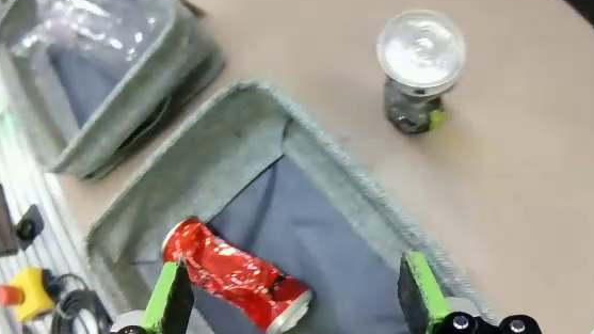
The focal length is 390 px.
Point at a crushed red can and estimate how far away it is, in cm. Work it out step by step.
Location: (235, 274)
Edges: (166, 236), (301, 318)
Span in pixels = sqrt((301 - 166)^2 + (318 - 236)^2) = 158 px
Physical span ≈ 12.9 cm
Distance = focal length * physical span / span in pixels = 390 * 12.9 / 158 = 31.8 cm
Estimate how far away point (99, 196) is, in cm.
40.9
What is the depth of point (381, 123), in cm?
34.8
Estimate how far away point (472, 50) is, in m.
0.343
